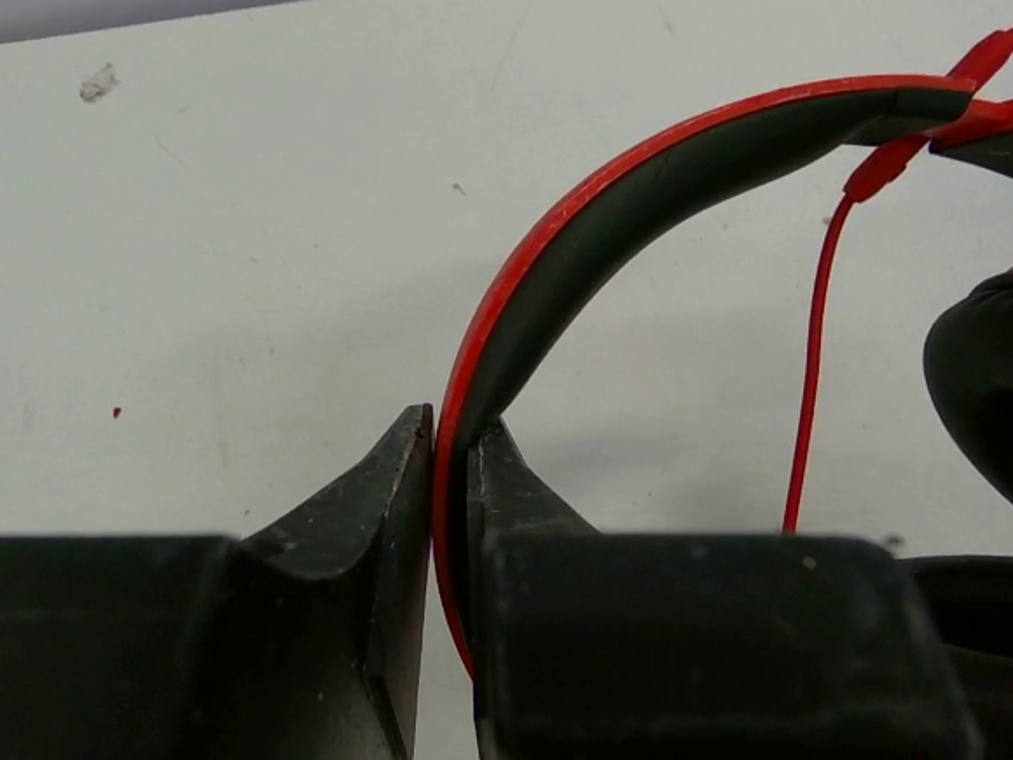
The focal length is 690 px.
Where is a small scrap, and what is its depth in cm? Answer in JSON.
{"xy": [96, 84], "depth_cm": 46.2}
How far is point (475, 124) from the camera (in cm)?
41.6
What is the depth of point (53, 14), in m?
0.476
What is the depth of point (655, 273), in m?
0.368
